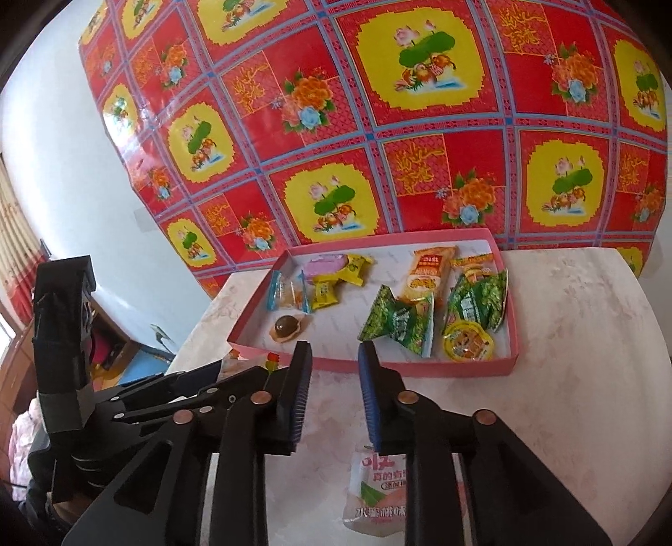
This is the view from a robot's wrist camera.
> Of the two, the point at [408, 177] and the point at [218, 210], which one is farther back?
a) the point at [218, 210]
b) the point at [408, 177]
a
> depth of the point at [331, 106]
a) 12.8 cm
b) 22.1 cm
b
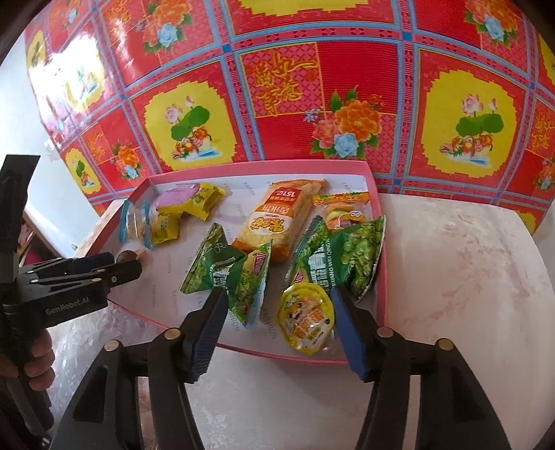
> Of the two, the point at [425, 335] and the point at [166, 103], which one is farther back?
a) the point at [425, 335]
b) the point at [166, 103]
b
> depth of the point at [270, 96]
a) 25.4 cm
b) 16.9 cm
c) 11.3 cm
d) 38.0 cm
b
